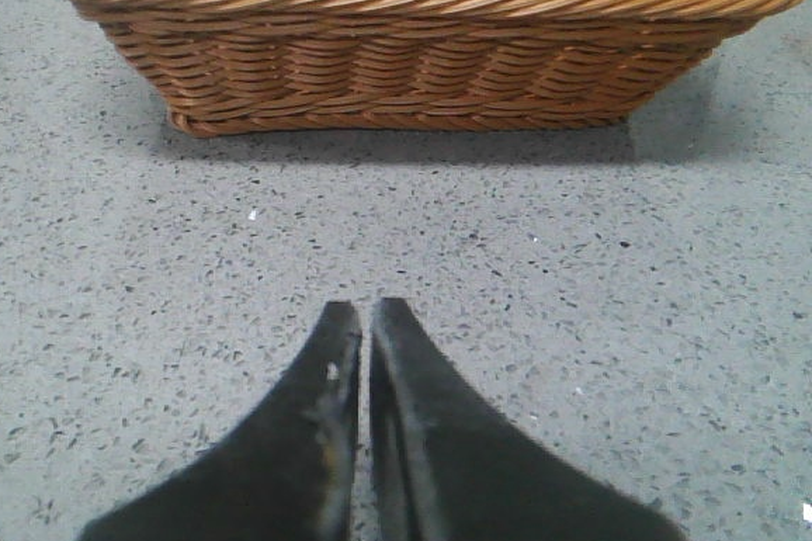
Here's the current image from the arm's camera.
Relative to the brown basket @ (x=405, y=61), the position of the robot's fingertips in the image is lower.
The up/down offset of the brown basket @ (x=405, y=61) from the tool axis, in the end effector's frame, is 3.1cm up.
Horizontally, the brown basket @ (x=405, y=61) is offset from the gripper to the right.
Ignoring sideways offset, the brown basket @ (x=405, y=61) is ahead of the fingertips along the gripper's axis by 12.7cm.
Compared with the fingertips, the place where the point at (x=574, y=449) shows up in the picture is lower.
